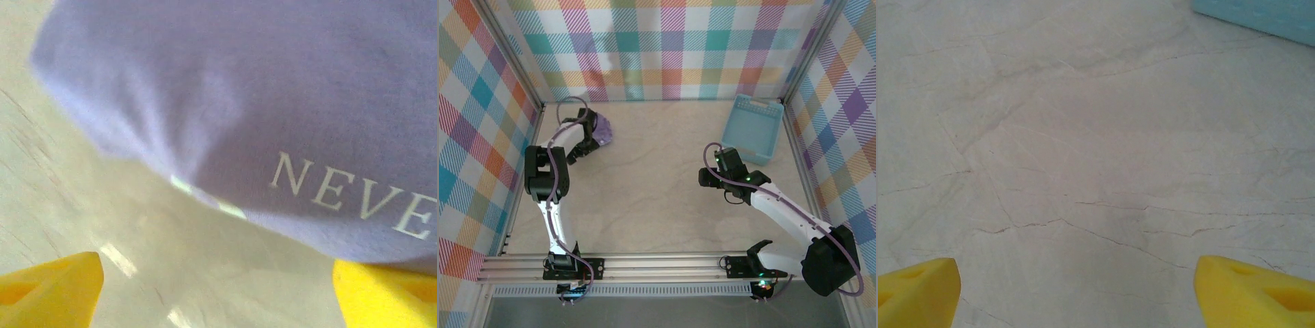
Aiming the tool tip at the basket at (1259,6) without moving forward requires 12cm right and 8cm up.
Looking through the camera, the basket at (1259,6) is about 19cm away.
